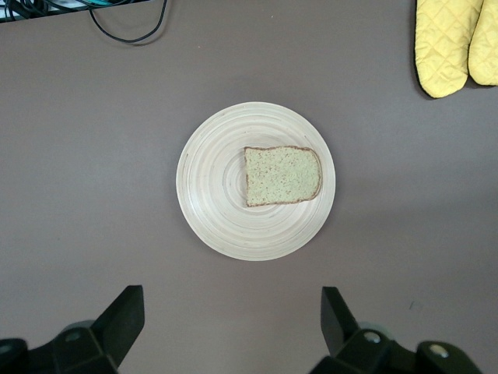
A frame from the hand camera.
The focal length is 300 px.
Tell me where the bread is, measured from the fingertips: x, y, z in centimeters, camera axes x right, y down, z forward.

[7.0, -9.2, 41.0]

